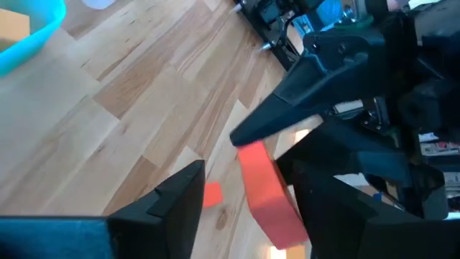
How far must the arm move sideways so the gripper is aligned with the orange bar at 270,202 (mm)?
5 millimetres right

